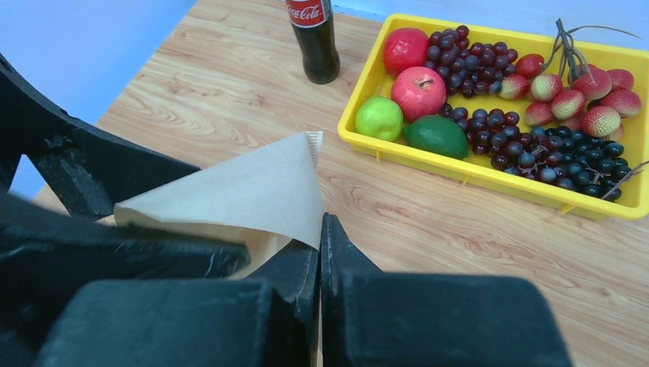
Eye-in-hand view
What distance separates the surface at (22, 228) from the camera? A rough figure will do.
9 centimetres.
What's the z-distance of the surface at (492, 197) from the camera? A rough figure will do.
45 centimetres.
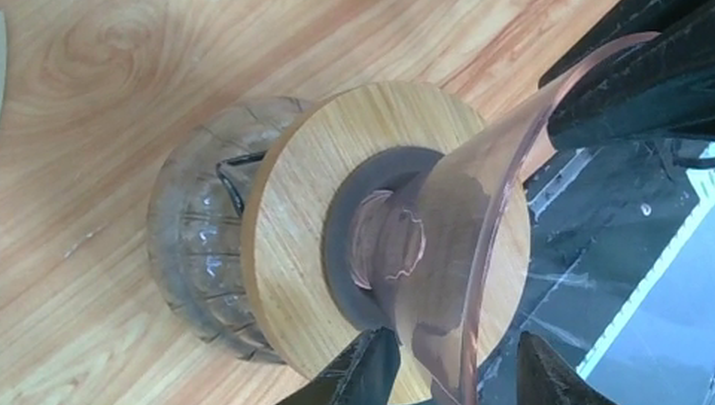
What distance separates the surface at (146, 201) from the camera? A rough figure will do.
27 centimetres.
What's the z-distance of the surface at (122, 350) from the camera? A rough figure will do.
26 centimetres.
